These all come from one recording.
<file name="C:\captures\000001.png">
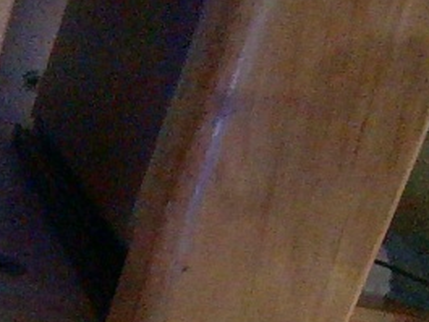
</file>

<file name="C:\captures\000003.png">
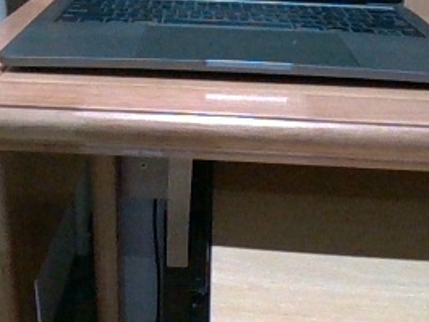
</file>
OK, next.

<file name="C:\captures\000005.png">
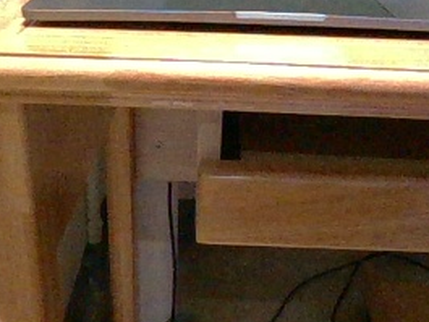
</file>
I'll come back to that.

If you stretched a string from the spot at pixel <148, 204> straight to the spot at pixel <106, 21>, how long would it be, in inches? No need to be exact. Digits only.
24
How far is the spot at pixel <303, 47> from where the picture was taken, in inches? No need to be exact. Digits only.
14
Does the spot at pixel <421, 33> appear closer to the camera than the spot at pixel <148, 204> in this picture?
yes
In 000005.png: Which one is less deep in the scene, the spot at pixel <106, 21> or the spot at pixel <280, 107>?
spot at pixel <280, 107>
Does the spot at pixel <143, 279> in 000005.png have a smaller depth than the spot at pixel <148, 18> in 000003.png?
no
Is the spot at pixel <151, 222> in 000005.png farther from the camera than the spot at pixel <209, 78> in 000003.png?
yes
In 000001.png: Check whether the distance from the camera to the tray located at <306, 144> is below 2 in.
no
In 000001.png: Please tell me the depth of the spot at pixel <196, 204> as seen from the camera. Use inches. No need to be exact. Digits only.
5
